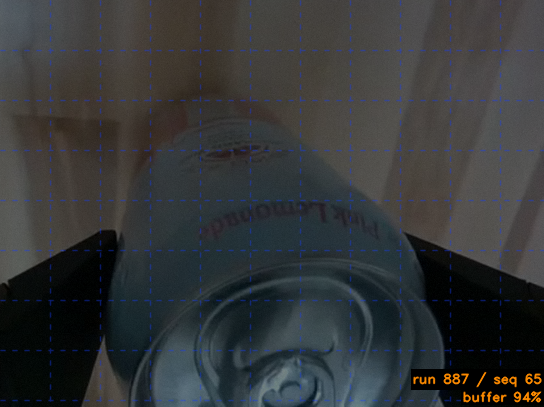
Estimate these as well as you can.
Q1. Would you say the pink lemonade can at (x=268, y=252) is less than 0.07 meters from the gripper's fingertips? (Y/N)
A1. Y.

